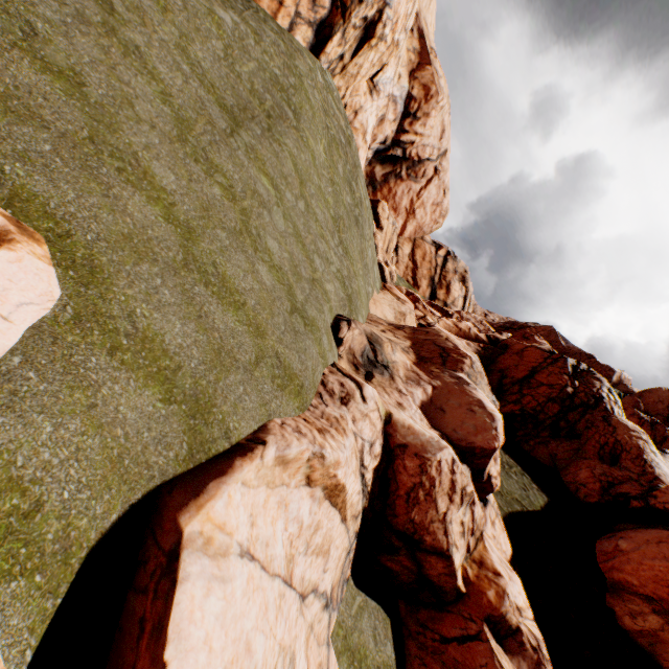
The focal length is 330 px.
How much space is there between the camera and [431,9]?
43.2 meters

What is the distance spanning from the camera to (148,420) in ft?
19.6

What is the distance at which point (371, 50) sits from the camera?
89.9 ft

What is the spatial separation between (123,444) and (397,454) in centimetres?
948

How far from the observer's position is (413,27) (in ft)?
130

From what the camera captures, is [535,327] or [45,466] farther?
[535,327]

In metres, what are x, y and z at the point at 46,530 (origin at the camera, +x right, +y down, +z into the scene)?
(-3.66, 2.49, 4.25)

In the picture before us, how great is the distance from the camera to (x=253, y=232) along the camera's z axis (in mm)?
11289

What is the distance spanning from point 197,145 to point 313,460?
999 cm

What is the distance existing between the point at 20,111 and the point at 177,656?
9218 millimetres

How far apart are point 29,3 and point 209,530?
1156cm

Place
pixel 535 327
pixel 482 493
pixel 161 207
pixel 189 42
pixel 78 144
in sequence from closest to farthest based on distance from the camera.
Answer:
pixel 78 144 < pixel 161 207 < pixel 189 42 < pixel 482 493 < pixel 535 327

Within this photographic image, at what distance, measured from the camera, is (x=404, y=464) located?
40.5ft

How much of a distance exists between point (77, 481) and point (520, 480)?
28476 millimetres

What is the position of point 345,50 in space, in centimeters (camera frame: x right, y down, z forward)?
(85, -2194, 2586)

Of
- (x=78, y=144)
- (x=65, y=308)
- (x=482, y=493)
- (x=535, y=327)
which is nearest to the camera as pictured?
(x=65, y=308)

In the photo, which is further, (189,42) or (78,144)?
(189,42)

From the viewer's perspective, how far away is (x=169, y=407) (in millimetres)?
6426

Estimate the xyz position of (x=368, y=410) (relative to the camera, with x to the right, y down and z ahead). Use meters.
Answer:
(1.26, 2.80, 12.38)

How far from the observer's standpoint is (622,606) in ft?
57.7

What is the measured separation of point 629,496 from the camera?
25656mm

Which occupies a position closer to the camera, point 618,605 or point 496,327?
point 618,605

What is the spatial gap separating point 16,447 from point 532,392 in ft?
126
